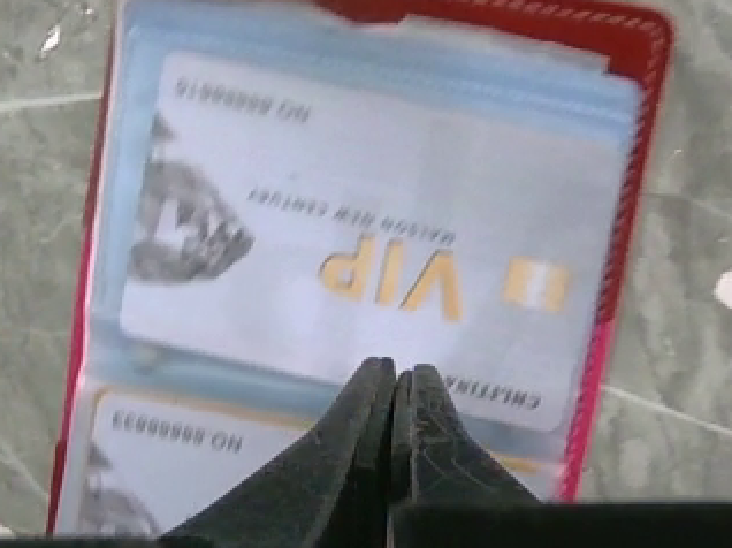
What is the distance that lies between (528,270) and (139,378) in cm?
7.6

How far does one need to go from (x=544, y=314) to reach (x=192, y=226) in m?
0.066

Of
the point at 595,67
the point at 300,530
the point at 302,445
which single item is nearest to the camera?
the point at 300,530

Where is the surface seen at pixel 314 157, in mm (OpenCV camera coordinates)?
(-9, -21, 164)

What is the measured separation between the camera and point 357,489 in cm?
9.3

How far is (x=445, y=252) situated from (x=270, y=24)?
5.2cm

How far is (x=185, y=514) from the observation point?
0.571 feet

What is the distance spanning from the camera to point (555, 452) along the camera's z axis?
169mm

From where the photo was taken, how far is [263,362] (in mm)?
169

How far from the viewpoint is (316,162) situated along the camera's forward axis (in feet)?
0.539

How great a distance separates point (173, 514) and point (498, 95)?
9.9 centimetres

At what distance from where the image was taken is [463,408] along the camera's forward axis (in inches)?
6.59

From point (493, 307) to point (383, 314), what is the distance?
0.066 ft

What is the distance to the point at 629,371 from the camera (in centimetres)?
17.6

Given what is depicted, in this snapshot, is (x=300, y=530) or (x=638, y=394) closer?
(x=300, y=530)

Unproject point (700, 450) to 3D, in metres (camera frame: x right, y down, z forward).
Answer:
(0.067, 0.035, 0.176)

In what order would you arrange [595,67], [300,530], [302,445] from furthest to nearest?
[595,67] → [302,445] → [300,530]

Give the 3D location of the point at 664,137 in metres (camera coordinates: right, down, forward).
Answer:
(0.057, -0.026, 0.170)

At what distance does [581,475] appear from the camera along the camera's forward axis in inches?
7.04

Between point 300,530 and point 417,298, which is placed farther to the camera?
point 417,298

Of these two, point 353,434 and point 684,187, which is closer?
point 353,434

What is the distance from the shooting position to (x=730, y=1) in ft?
0.542

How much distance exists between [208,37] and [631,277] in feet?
0.300
